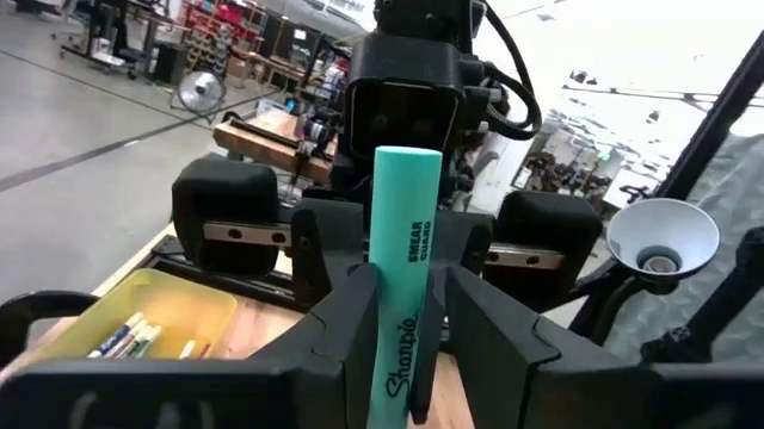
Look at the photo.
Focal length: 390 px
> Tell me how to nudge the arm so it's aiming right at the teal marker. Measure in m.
left: 0.00, up: 0.03
